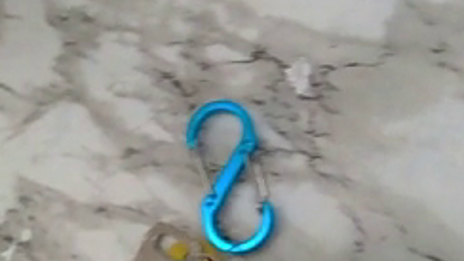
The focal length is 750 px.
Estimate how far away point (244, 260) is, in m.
0.236
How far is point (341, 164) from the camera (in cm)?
23.2
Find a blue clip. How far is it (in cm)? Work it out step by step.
Pixel: (242, 157)
Edges: (211, 102), (246, 252)
Apparent span = √((246 - 211)² + (252 - 102)²) = 154 px
True span ≈ 5.2 cm
Distance from the camera = focal length × true span / apparent span = 750 × 5.2 / 154 = 25.3 cm
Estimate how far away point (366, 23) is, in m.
0.241
